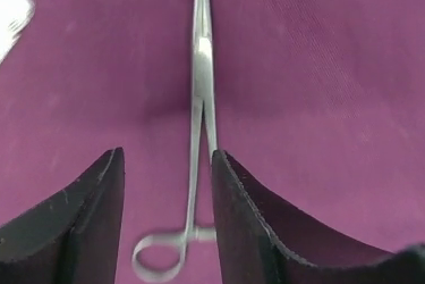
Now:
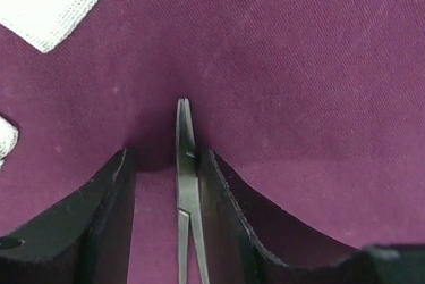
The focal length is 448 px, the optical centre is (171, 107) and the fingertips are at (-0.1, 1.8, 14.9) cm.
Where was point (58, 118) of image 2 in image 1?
out of view
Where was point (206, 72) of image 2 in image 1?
out of view
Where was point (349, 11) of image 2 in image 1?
out of view
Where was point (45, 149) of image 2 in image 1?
[59, 27]
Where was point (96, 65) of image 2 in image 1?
out of view
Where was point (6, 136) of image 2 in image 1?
[21, 10]
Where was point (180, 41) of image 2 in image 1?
out of view
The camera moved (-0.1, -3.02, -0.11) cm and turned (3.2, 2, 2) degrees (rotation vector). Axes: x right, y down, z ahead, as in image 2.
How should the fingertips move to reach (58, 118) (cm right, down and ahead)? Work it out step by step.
Same point in image 1: out of view, so can't triangulate
Estimated depth ≈ 13.9 cm
Right of the camera = (x - centre x) · depth / focal length = (58 - 171) · 13.9 / 448 = -3.5 cm
Down from the camera = (y - centre y) · depth / focal length = (118 - 107) · 13.9 / 448 = 0.3 cm
From the fingertips = (right, down, depth) - fingertips = (-3.5, 0.3, 13.9) - (-0.1, 1.8, 14.9) = (-3.4, -1.5, -1.0) cm
Between the fingers? maybe
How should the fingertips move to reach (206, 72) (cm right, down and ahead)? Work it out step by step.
Same point in image 1: out of view, so can't triangulate
Estimated depth ≈ 13.5 cm
Right of the camera = (x - centre x) · depth / focal length = (206 - 171) · 13.5 / 448 = 1.1 cm
Down from the camera = (y - centre y) · depth / focal length = (72 - 107) · 13.5 / 448 = -1.1 cm
From the fingertips = (right, down, depth) - fingertips = (1.1, -1.1, 13.5) - (-0.1, 1.8, 14.9) = (1.2, -2.9, -1.4) cm
Between the fingers? no
